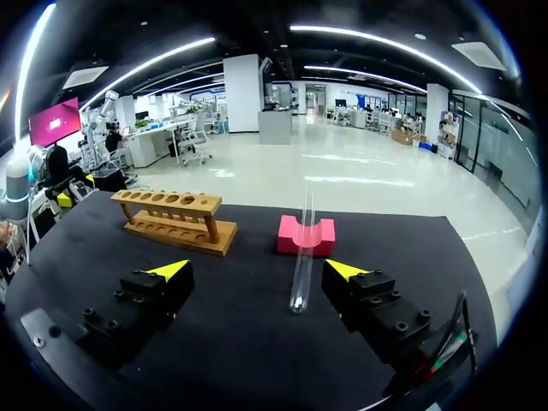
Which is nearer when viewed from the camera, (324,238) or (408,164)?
(324,238)

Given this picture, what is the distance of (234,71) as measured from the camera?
4.010 m

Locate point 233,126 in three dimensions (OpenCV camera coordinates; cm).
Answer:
(-85.3, -210.1, 485.5)

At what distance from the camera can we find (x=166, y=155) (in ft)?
12.148

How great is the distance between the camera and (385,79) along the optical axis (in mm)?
4100

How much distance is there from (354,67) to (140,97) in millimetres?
7490

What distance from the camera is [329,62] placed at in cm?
416.8

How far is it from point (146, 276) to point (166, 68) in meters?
6.120

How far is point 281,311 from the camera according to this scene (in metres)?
0.179

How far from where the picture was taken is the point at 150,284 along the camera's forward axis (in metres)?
0.061

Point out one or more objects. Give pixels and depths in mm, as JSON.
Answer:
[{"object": "pink block", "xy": [321, 242], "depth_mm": 231}, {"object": "tube", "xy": [300, 258], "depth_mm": 240}]

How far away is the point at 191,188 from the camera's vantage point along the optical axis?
86.03 inches

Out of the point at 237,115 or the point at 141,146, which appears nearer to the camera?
the point at 141,146

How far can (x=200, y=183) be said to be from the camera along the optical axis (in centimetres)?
230.3

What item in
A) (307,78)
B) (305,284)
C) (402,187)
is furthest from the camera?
(307,78)

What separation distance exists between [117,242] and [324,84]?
6713 mm

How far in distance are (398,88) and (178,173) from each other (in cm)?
777.9

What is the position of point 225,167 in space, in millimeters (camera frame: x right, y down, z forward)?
(-581, -499, 2746)
